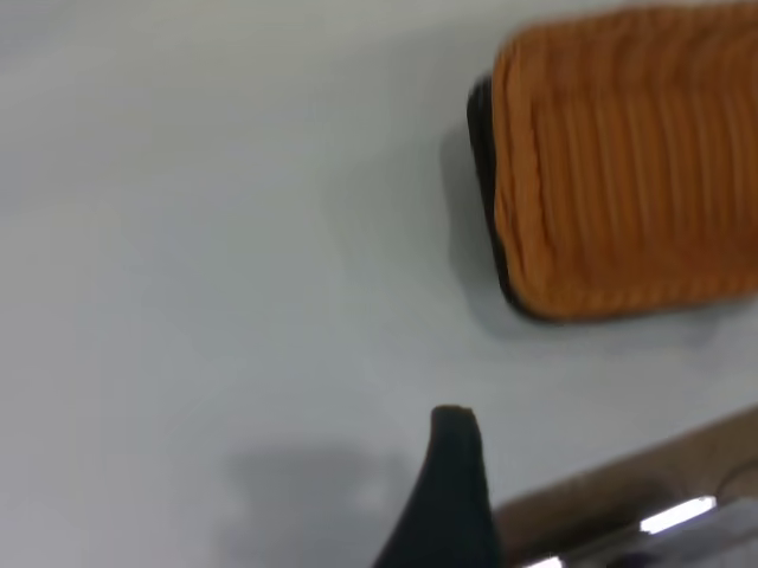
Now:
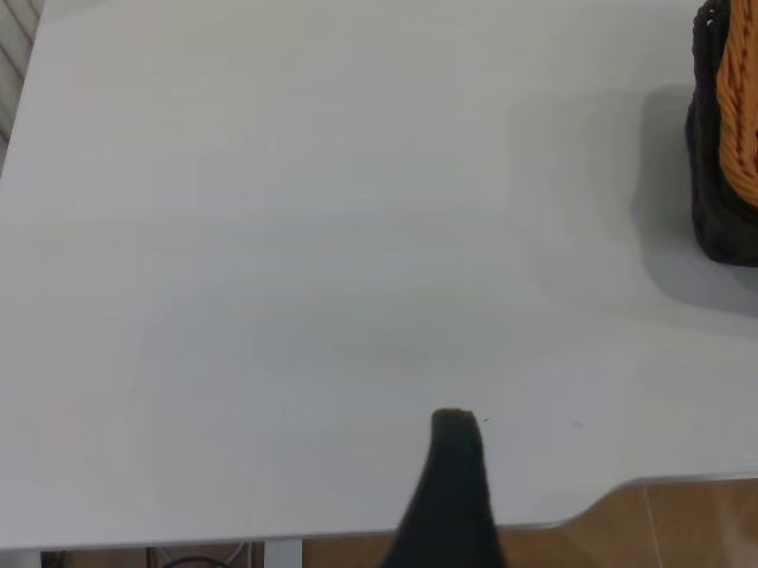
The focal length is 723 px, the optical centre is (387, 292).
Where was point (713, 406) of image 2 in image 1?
[543, 434]
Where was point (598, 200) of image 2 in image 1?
[416, 268]
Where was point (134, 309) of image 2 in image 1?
[31, 509]
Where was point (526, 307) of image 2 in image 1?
[379, 392]
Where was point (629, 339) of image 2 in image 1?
[468, 395]
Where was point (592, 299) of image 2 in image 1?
[432, 368]
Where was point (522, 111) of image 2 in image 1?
[328, 191]
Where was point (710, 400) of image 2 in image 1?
[539, 430]
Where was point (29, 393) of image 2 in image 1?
out of view
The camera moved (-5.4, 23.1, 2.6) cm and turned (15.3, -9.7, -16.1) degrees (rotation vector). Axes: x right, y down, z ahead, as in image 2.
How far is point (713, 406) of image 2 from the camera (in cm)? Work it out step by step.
Same point in image 1: (543, 434)
Lens distortion: small
Corrected for the turn = (543, 434) rotated by (-15.3, 9.7, 16.1) degrees = (617, 727)
Disparity in y = 727 − 406 = 321 px
Pixels from centre = 727 − 292 = 435 px
Depth = (focal length × move down − pixels from centre × move ahead) ÷ disparity = (723 × 23.1 − 435 × 2.6) ÷ 321 = (16701.3 − 1131) ÷ 321 = 15570.3 ÷ 321 = 48.5 cm
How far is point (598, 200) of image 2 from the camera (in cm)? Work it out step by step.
Same point in image 1: (416, 268)
Lens distortion: small
Corrected for the turn = (416, 268) rotated by (-15.3, 9.7, 16.1) degrees = (520, 491)
Disparity in y = 491 − 200 = 291 px
Pixels from centre = 491 − 292 = 199 px
Depth = (focal length × move down − pixels from centre × move ahead) ÷ disparity = (723 × 23.1 − 199 × 2.6) ÷ 291 = (16701.3 − 517.4) ÷ 291 = 16183.9 ÷ 291 = 55.6 cm
